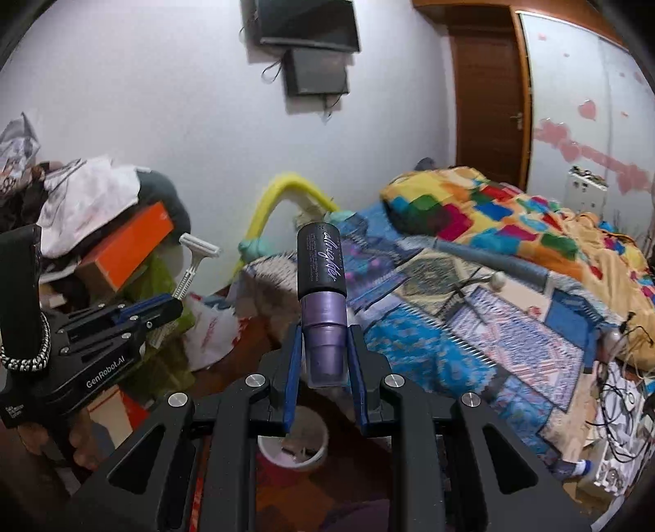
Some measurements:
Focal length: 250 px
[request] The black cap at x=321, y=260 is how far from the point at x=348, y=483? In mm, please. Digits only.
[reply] 758
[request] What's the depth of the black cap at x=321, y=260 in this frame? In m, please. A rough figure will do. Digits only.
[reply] 0.12
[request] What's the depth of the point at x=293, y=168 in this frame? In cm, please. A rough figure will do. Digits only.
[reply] 128
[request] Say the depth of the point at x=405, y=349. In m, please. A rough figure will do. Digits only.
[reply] 0.42
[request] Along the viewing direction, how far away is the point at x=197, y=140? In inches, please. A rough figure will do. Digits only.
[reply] 35
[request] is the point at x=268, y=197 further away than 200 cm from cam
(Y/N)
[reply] N
